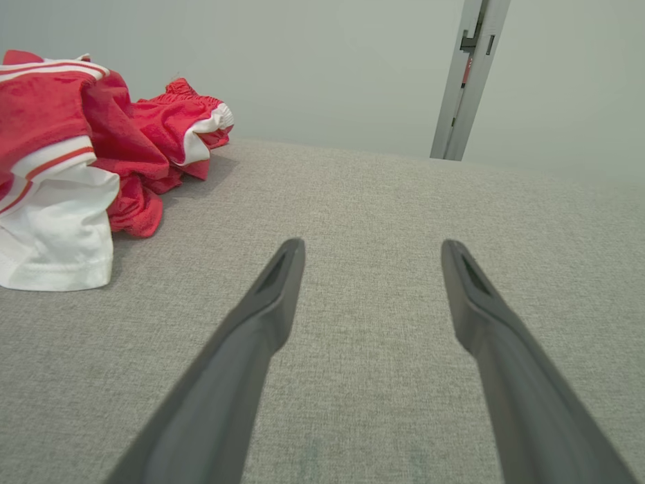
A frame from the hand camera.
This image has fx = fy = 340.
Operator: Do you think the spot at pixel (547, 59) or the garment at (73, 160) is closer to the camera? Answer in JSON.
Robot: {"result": "garment at (73, 160)"}
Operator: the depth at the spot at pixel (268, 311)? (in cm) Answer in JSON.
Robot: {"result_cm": 8.0}
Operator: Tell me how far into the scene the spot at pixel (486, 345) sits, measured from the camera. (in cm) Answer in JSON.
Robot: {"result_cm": 7.2}
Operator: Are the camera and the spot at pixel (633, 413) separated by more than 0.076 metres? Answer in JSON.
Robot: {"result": true}
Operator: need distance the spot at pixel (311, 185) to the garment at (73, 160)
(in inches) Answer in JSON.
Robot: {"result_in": 7.4}
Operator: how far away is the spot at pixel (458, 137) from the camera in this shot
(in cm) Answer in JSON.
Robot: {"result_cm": 69.7}
